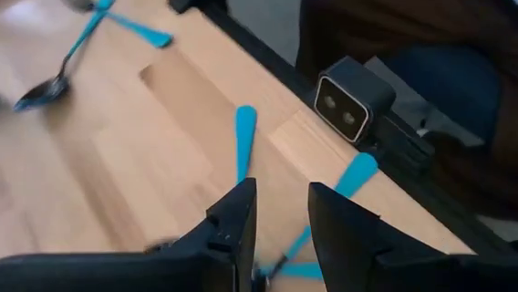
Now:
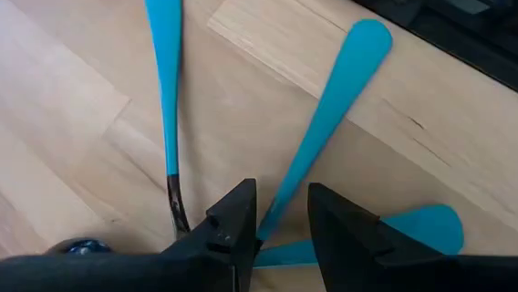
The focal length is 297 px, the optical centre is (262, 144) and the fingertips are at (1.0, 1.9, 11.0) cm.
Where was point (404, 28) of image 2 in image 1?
[377, 164]
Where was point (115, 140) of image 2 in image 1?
[201, 190]
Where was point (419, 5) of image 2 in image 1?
[383, 153]
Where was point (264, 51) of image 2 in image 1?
[295, 158]
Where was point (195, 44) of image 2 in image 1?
[259, 145]
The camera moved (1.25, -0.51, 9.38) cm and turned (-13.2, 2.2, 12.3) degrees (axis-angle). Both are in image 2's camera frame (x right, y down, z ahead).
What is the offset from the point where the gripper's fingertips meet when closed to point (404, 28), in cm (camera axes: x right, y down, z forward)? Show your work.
Match in image 1: (377, 164)
Lens distortion: small
With the camera's turn undone = (377, 164) rotated by (13.2, -2.2, -12.3) degrees = (361, 72)
Disparity in y = 72 - 28 = 44 px
Pixels from centre = 72 - 144 = -72 px
Depth = (focal length * move down - pixels from centre * move ahead) / disparity = (297 * (-0.51) - (-72) * 9.38) / 44 = (-151.47 - (-675.36)) / 44 = 523.89 / 44 = 11.9 cm
Right of the camera = (x - centre x) * depth / focal length = (404 - 262) * 11.9 / 297 = 5.7 cm
Down from the camera = (y - centre y) * depth / focal length = (28 - 144) * 11.9 / 297 = -4.6 cm
Offset = (right, down, depth) - fingertips = (5.7, -4.6, 11.9) - (1.0, 1.9, 11.0) = (4.7, -6.5, 0.9) cm
Between the fingers? no
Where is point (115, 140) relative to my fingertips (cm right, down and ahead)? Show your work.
Match in image 1: (201, 190)
Lens distortion: small
With the camera's turn undone = (201, 190) rotated by (13.2, -2.2, -12.3) degrees = (194, 135)
Disparity in x = 194 - 115 = 79 px
Pixels from centre = 194 - 262 = -68 px
Depth = (focal length * move right - pixels from centre * move ahead) / disparity = (297 * 1.25 - (-68) * 9.38) / 79 = (371.25 - (-637.84)) / 79 = 1009.09 / 79 = 12.8 cm
Right of the camera = (x - centre x) * depth / focal length = (115 - 262) * 12.8 / 297 = -6.3 cm
Down from the camera = (y - centre y) * depth / focal length = (140 - 144) * 12.8 / 297 = -0.2 cm
Offset = (right, down, depth) - fingertips = (-6.3, -0.2, 12.8) - (1.0, 1.9, 11.0) = (-7.3, -2.1, 1.8) cm
Between the fingers? no
